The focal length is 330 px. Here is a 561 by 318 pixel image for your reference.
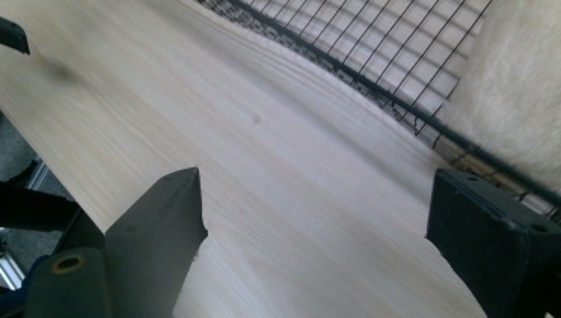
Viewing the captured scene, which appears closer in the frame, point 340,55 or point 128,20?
point 340,55

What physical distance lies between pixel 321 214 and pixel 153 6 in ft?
0.764

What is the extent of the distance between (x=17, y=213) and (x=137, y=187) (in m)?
0.327

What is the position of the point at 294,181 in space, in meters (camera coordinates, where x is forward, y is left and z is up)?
(0.217, -0.010, -0.015)

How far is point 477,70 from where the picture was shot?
139mm

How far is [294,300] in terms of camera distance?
206mm

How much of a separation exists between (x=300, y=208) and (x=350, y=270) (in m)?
0.049

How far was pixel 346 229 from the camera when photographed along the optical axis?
0.657 feet

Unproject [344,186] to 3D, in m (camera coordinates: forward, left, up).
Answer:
(0.205, -0.040, -0.017)

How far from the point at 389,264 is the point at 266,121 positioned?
0.123m

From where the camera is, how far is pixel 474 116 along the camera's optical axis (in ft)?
0.437

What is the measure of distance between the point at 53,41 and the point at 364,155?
333 mm

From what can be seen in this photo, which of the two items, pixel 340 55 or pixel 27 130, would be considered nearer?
pixel 340 55

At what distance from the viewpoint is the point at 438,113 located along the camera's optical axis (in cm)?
19.1

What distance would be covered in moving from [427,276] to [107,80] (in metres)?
0.298

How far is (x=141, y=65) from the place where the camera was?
0.285m

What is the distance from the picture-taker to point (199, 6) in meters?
0.270

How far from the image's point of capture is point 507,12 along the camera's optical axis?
0.441ft

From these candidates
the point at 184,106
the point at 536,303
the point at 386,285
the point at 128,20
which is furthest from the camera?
the point at 128,20

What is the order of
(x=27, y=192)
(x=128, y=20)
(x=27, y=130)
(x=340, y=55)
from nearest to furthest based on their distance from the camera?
1. (x=340, y=55)
2. (x=128, y=20)
3. (x=27, y=130)
4. (x=27, y=192)

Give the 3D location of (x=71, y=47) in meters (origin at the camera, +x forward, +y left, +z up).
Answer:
(0.324, 0.204, 0.109)

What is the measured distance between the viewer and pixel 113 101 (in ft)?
0.955

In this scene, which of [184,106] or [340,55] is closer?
[340,55]
